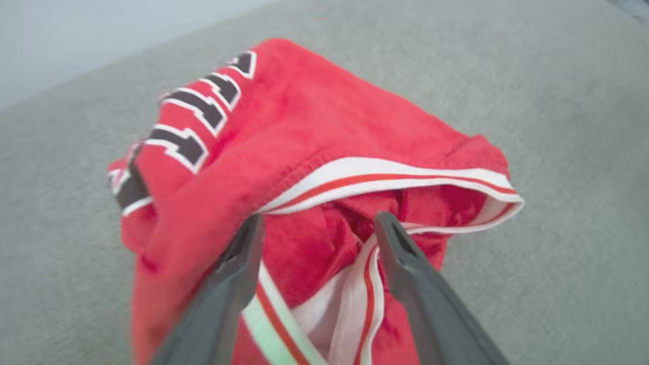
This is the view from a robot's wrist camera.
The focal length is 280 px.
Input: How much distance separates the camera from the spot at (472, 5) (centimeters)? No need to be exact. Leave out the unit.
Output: 33
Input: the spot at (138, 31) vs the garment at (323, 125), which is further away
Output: spot at (138, 31)
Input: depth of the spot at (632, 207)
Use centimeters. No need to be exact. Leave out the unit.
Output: 23
